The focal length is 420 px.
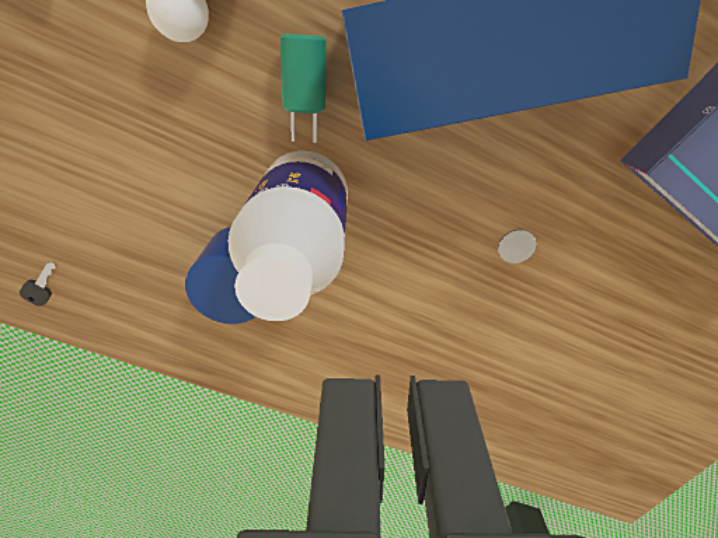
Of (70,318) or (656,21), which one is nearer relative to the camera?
(656,21)

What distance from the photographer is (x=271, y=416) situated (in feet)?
4.689

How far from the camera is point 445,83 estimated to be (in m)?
0.180

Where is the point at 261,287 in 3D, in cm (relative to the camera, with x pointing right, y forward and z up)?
(-3.9, 17.0, -0.8)

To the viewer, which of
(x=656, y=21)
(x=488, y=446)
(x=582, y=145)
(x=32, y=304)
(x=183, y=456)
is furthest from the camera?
(x=183, y=456)

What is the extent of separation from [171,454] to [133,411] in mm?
234

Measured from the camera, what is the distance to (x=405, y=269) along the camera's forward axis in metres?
0.303

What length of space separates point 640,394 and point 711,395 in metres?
0.062

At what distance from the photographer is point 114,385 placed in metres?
1.360

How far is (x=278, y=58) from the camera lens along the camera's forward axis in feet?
0.777

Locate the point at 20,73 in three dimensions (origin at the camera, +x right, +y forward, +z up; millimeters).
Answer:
(-192, 241, 111)

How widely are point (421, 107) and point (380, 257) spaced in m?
0.130

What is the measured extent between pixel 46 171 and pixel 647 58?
33.1 centimetres

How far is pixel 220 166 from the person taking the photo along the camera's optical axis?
266mm

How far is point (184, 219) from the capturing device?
0.931 feet

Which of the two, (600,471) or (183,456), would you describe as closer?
(600,471)

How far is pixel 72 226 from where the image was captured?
286mm
